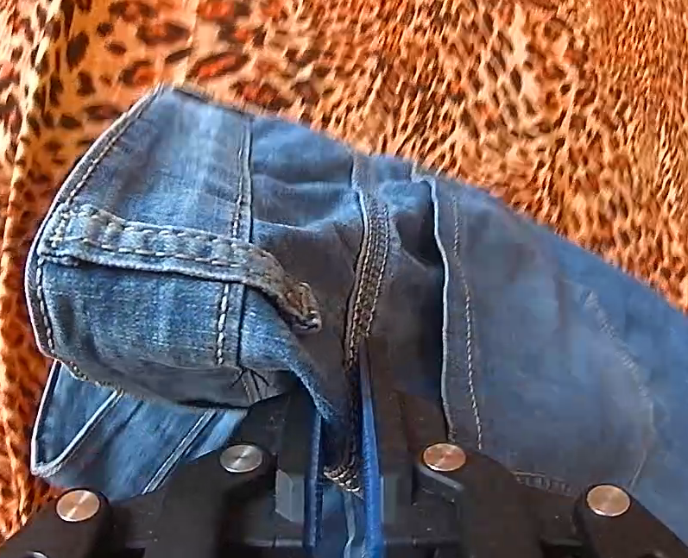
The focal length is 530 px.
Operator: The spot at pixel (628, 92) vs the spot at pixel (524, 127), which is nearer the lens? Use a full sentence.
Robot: Between the spot at pixel (628, 92) and the spot at pixel (524, 127), the one more in the foreground is the spot at pixel (524, 127).
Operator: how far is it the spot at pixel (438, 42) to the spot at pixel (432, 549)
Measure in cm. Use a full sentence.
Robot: The distance separating the spot at pixel (438, 42) and the spot at pixel (432, 549) is roughly 32.3 cm.
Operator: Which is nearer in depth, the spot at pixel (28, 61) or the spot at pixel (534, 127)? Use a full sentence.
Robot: Of the spot at pixel (534, 127) and the spot at pixel (28, 61), the one nearer the lens is the spot at pixel (28, 61).
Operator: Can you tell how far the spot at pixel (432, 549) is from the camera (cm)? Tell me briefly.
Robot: The depth of the spot at pixel (432, 549) is 6.9 cm.
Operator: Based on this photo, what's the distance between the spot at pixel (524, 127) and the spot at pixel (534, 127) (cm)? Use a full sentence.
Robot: As the crow flies, the spot at pixel (524, 127) to the spot at pixel (534, 127) is 1.0 cm.
